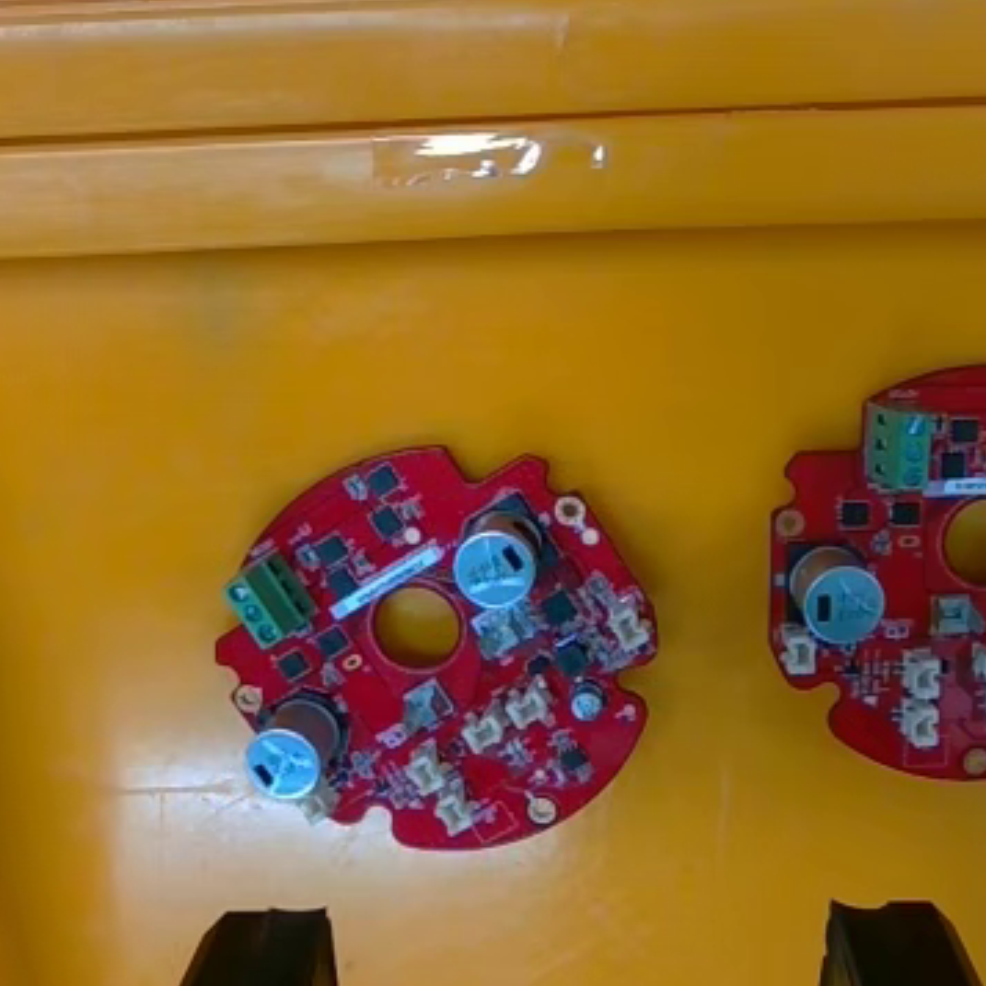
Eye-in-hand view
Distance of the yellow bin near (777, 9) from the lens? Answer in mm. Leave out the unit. 139
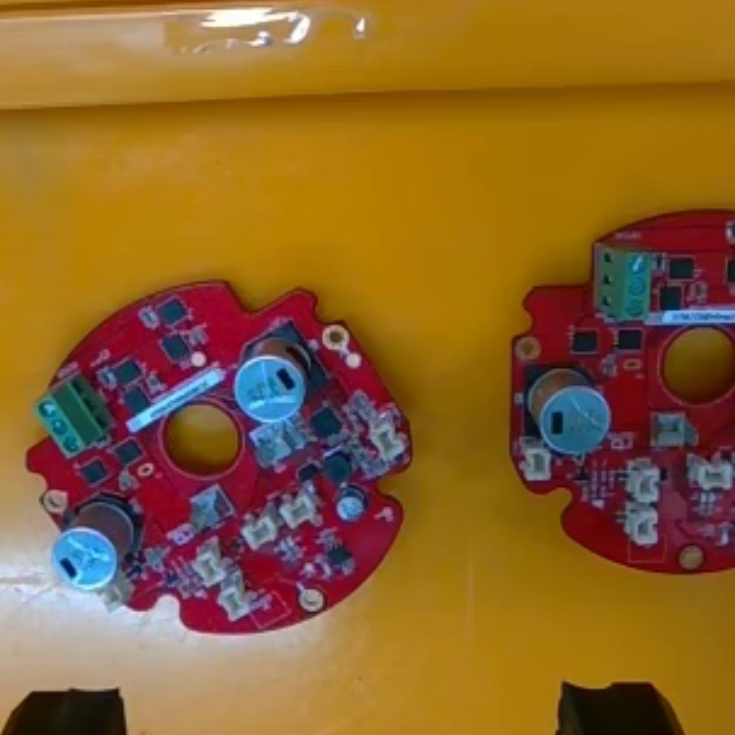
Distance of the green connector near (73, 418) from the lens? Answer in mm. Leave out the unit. 224
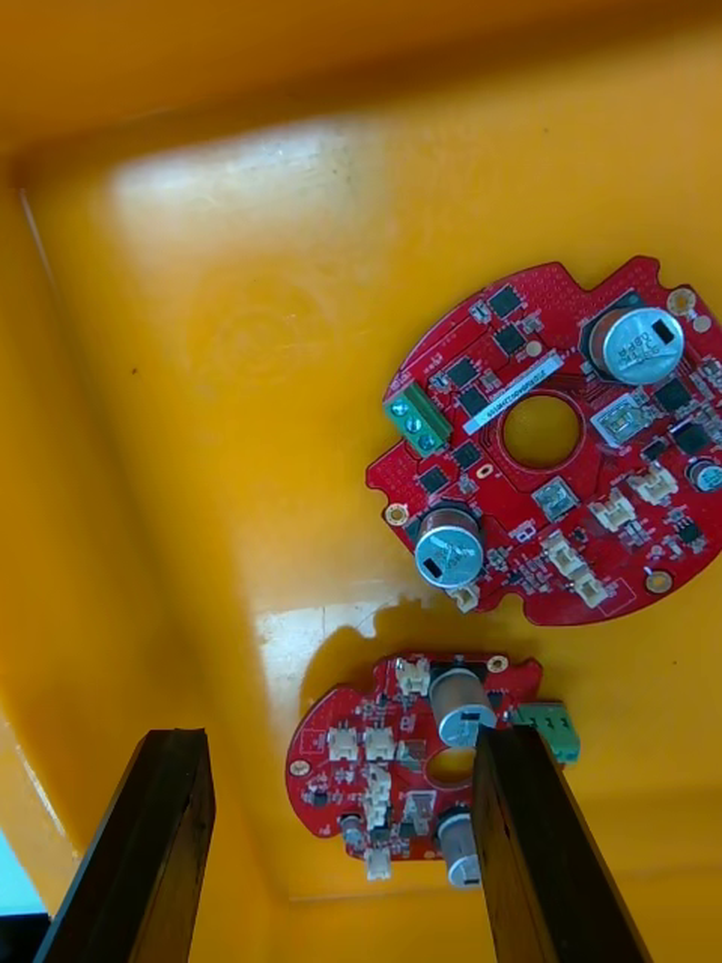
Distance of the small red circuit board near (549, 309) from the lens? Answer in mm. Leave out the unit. 139
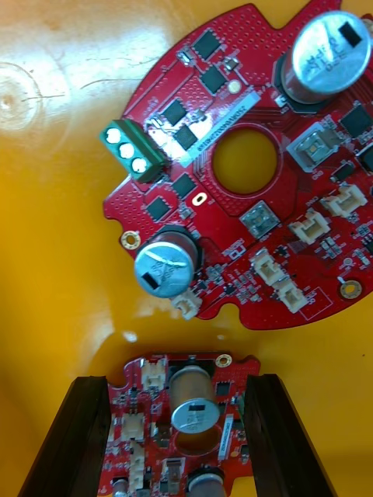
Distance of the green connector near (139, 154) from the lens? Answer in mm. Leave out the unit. 77
